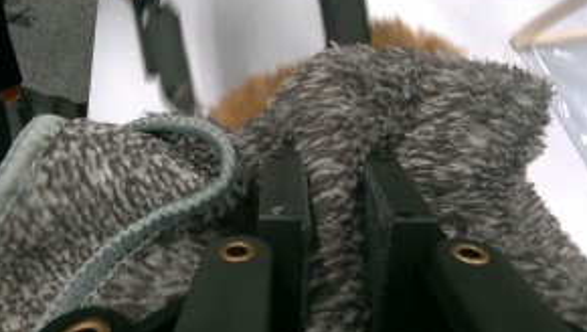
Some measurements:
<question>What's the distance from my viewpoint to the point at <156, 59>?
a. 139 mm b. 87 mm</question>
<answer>a.</answer>
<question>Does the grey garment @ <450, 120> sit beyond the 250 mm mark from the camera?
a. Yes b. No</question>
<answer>b.</answer>
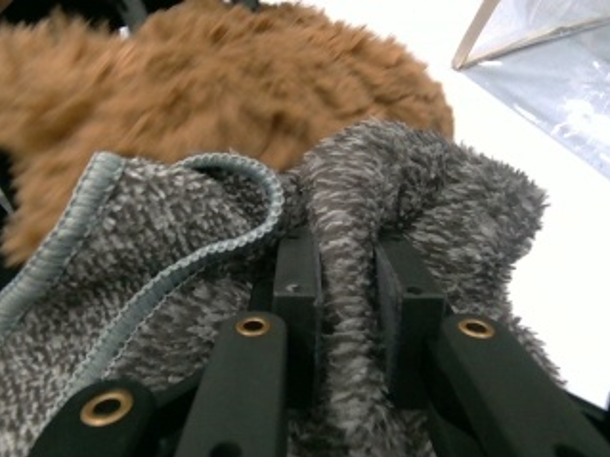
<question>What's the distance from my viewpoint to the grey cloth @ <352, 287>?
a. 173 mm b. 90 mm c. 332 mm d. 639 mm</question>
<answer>b.</answer>
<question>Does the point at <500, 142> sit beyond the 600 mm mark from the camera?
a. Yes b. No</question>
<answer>b.</answer>
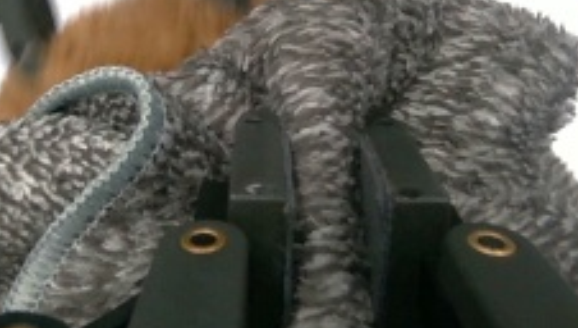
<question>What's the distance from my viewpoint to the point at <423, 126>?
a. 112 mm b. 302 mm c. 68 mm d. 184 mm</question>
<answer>a.</answer>
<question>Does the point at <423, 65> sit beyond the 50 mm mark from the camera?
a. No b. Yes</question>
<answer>b.</answer>
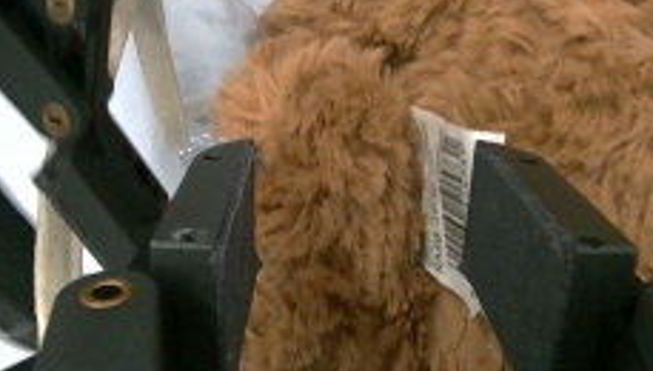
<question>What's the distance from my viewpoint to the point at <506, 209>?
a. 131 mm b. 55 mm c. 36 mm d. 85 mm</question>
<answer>d.</answer>
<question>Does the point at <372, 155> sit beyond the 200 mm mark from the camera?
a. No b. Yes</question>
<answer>a.</answer>
